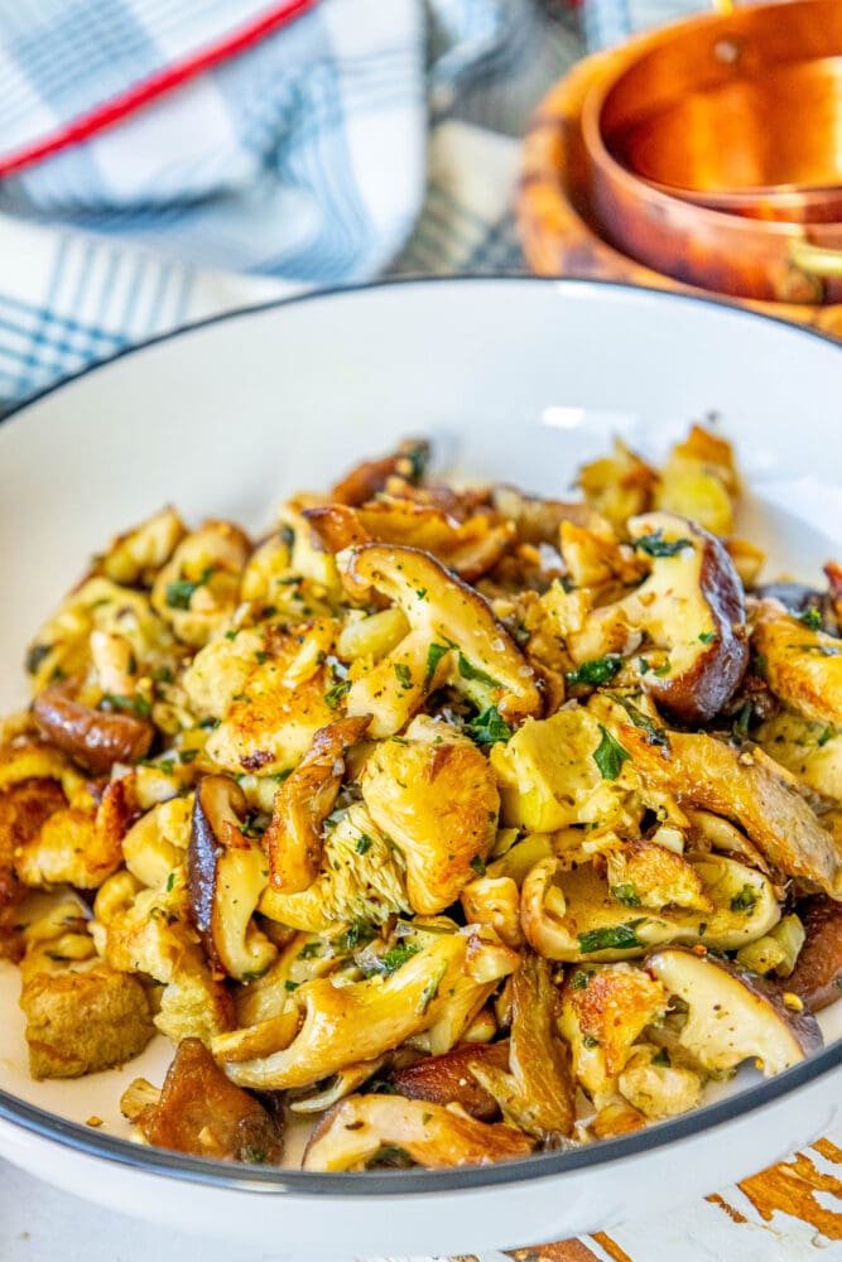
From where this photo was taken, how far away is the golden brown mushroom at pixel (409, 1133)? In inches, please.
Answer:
16.7 inches.
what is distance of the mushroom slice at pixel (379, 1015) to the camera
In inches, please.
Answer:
17.4 inches.
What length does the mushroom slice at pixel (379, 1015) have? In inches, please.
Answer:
2.6 inches.
